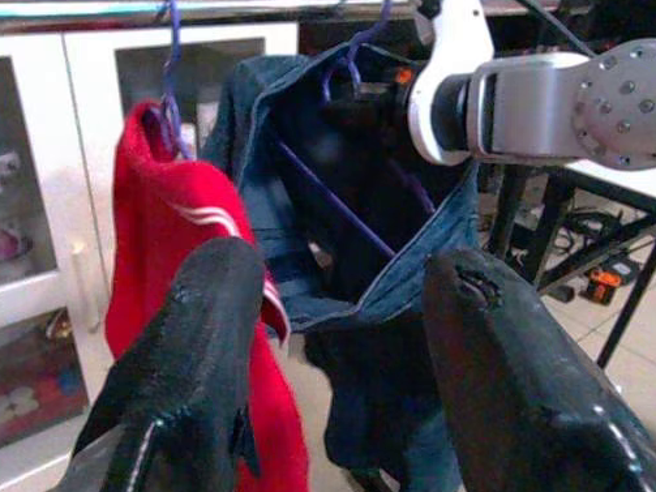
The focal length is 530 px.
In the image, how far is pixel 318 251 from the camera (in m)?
0.523

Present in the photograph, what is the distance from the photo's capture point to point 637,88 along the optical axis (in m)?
0.237

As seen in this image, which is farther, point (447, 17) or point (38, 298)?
point (38, 298)

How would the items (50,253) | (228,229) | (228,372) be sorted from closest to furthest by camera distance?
(228,372) < (228,229) < (50,253)

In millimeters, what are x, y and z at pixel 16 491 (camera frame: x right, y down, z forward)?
(-543, 427, 906)

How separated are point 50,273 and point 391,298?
60.2 cm

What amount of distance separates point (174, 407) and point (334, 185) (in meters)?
0.392

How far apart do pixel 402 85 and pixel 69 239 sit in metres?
0.597

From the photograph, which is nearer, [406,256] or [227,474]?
[227,474]

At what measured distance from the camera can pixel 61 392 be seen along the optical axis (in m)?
0.929

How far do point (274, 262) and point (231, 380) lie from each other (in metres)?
0.447

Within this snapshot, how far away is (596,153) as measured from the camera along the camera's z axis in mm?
261

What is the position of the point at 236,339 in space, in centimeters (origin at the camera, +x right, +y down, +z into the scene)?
(-1.3, 1.3, 7.4)

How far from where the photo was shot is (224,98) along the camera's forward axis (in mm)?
469

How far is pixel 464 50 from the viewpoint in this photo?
326 millimetres

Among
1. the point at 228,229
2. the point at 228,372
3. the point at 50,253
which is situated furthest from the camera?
the point at 50,253

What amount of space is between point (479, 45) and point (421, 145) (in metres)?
0.076

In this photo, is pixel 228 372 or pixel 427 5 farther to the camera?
pixel 427 5

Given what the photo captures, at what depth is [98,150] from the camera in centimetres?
70.8

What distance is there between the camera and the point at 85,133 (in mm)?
685

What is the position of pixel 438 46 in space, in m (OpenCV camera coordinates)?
(0.066, -0.120, 0.318)

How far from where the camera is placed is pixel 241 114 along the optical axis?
0.435 metres

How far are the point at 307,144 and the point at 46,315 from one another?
59.1 cm
